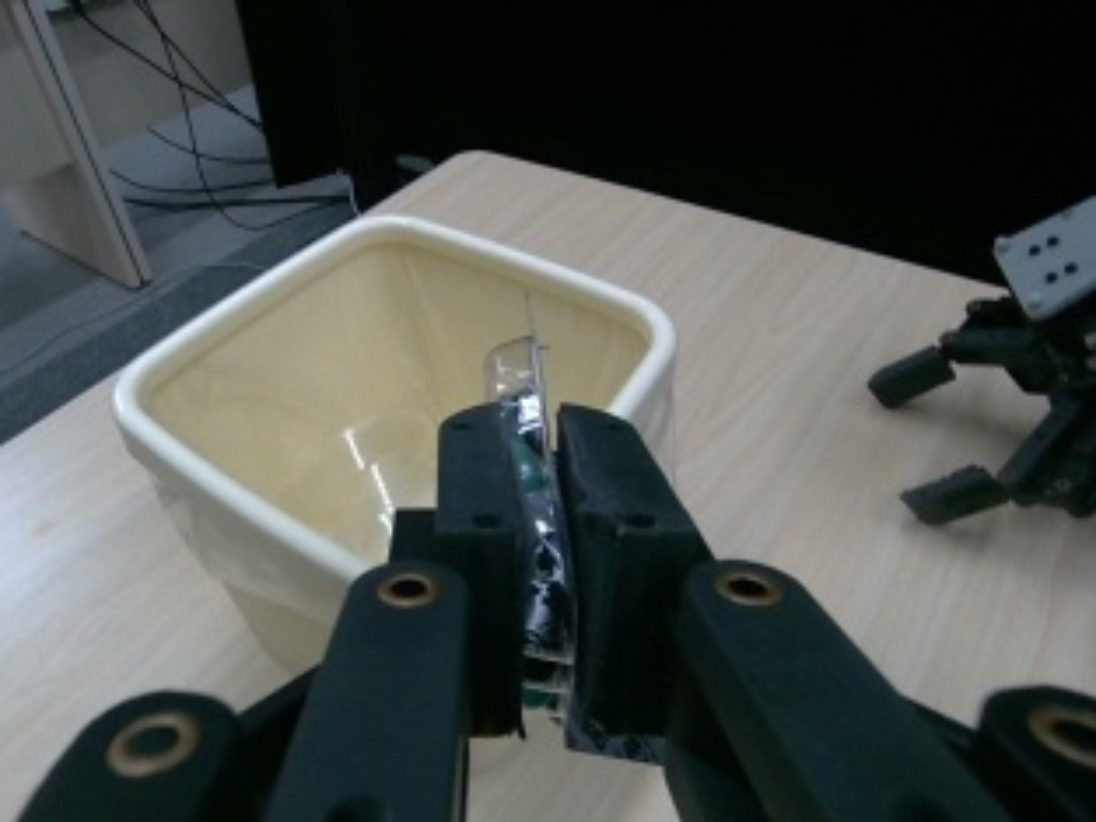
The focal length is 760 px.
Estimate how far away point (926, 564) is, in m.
0.368
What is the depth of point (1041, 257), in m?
0.325
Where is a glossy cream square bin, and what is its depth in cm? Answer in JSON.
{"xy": [285, 404], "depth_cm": 33.3}
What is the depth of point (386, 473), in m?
0.392
